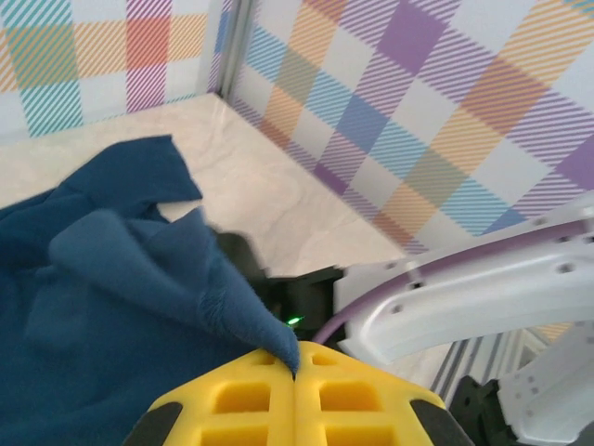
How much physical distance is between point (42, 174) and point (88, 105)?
0.528 feet

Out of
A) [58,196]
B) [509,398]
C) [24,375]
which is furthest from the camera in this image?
[58,196]

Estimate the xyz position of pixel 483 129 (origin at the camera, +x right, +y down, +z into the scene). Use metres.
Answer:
(0.313, -0.155, 0.592)

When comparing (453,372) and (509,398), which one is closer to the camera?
(509,398)

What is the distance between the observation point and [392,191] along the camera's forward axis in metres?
0.743

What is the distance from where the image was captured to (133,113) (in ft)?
2.271

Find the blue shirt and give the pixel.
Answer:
[102, 278]

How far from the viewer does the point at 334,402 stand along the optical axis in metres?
0.072

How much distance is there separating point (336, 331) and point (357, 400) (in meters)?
0.177

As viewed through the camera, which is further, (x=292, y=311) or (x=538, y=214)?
(x=538, y=214)

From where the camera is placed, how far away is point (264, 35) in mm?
761

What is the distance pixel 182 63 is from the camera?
28.93 inches

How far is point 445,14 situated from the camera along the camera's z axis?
55.3cm

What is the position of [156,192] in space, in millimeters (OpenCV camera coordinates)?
(-212, -49, 569)

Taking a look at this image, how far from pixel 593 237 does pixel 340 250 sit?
0.462 m

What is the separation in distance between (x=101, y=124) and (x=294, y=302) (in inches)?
21.82

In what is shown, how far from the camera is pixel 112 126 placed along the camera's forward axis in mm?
651

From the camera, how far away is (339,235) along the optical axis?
2.192 feet
